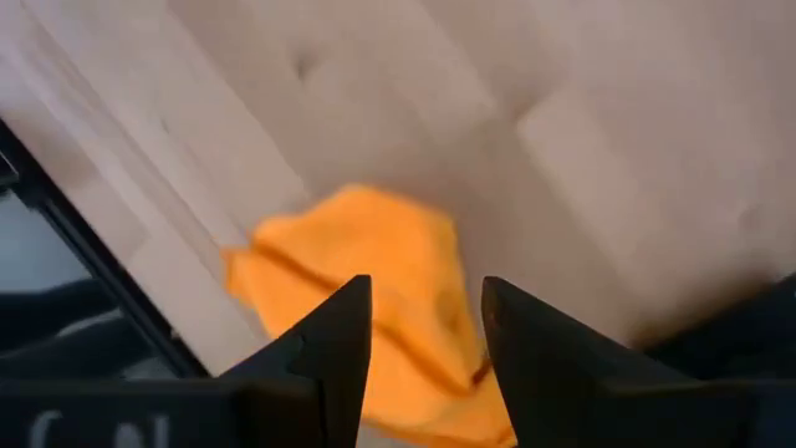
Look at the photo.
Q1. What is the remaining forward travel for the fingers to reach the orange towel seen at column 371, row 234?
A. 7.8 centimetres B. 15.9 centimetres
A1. B

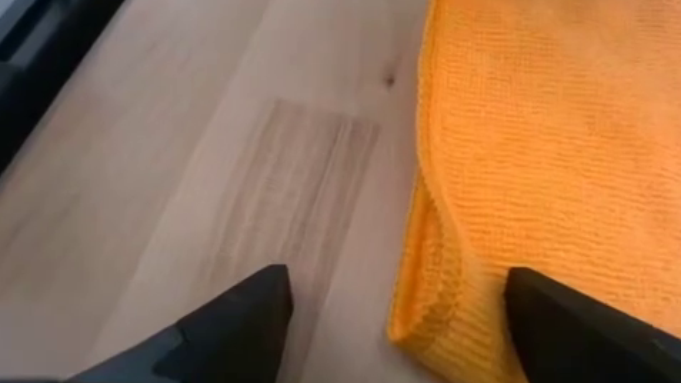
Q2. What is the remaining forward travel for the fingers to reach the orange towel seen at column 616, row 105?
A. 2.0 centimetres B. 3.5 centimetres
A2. B

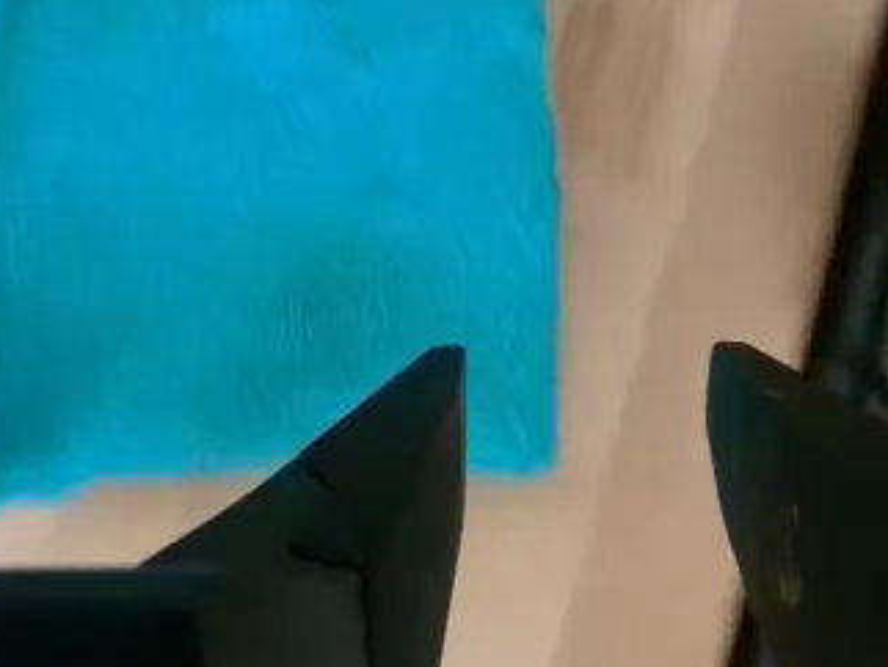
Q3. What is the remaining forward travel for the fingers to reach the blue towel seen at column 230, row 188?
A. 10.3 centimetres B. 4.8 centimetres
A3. A

